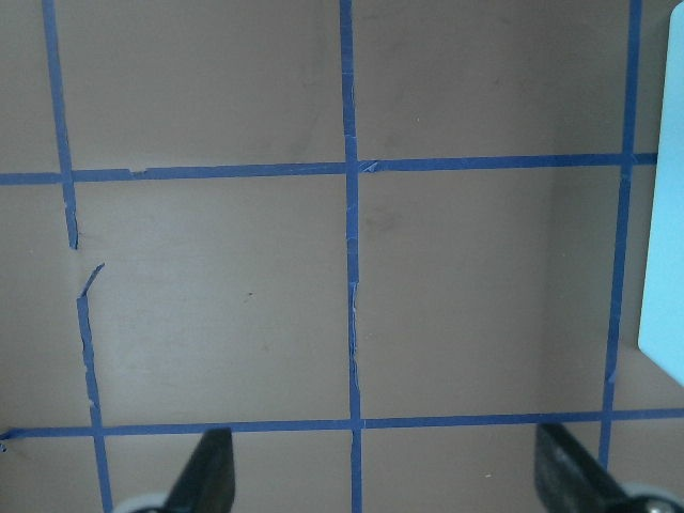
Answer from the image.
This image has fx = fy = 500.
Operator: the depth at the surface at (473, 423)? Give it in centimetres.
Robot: approximately 47.5 cm
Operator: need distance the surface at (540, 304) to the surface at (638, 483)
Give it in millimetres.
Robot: approximately 215 mm
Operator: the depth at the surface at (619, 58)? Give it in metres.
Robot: approximately 0.412 m
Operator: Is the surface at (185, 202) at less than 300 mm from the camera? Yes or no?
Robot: no
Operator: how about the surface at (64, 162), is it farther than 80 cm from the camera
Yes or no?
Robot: no
